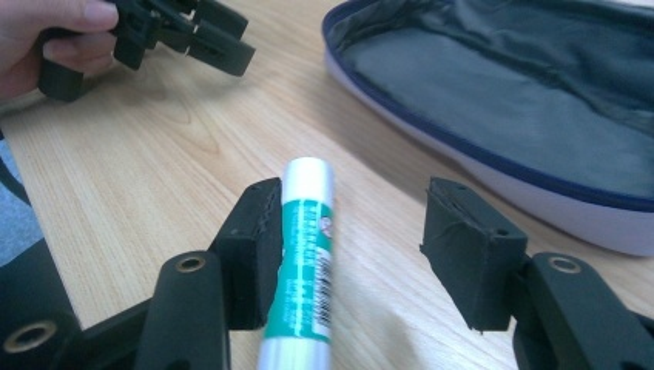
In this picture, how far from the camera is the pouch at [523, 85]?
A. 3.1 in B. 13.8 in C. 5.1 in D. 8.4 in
D

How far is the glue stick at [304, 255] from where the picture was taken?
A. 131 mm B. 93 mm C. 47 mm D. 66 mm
A

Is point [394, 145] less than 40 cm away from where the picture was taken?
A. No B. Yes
B

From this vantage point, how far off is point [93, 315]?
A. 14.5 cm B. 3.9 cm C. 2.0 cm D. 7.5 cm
A

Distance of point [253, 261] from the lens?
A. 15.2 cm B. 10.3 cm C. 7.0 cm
C

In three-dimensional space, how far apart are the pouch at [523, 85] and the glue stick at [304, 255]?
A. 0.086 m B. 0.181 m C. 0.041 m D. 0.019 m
B

